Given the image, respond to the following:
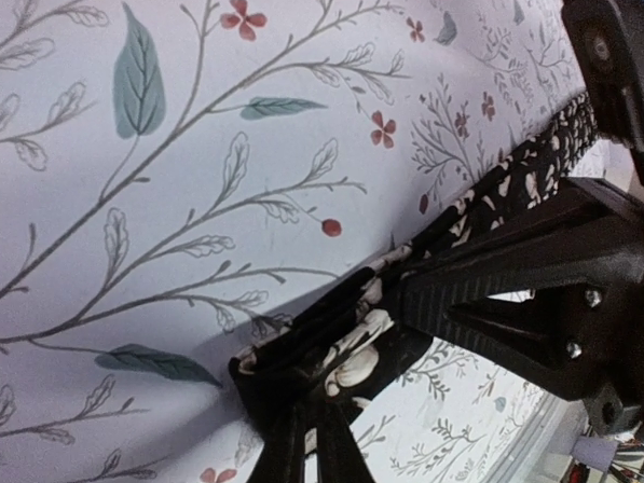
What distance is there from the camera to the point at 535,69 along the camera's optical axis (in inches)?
9.27

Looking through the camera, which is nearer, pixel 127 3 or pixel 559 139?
pixel 127 3

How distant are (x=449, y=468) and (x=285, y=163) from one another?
209 mm

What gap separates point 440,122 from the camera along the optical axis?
150mm

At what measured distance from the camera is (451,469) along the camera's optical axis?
19.5 cm

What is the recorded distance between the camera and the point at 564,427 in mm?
461

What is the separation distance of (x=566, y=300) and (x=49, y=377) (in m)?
0.153

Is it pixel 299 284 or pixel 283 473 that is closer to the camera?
pixel 283 473

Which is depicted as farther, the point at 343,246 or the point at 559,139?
the point at 559,139

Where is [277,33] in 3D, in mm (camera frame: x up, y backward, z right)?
(62, -97, -13)

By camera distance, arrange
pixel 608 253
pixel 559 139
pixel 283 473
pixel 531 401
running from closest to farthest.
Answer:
pixel 283 473
pixel 608 253
pixel 559 139
pixel 531 401

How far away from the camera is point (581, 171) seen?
0.342 metres

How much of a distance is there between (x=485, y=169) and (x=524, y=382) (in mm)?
195

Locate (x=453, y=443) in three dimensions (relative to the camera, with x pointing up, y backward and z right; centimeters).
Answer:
(-12.2, -19.0, 8.0)

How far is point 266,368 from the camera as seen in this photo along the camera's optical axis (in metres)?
0.096

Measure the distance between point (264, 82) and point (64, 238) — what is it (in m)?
0.067

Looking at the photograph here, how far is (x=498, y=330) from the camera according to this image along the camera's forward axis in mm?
120

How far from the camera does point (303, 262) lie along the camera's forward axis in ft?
0.360

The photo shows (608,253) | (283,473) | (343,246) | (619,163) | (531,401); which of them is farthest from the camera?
(619,163)

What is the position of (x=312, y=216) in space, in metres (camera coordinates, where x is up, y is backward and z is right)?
(0.008, -0.110, -0.003)

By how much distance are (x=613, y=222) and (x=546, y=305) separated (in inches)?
1.72

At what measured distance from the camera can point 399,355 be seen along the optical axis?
0.127 meters

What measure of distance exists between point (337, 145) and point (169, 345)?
0.253 ft
